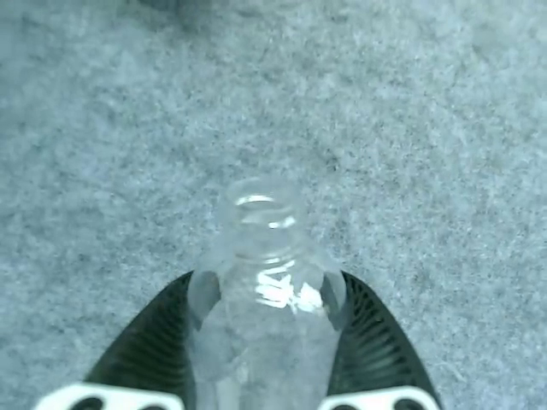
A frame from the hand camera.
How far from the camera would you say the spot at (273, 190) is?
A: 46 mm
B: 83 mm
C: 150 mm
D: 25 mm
C
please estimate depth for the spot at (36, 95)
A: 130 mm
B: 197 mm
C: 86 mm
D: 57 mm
A
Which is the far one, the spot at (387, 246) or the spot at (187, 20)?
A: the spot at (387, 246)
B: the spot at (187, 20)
A
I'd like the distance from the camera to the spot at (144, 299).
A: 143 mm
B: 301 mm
A
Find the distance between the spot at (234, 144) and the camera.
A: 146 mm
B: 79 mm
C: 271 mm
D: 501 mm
A
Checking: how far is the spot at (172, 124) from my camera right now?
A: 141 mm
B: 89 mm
A
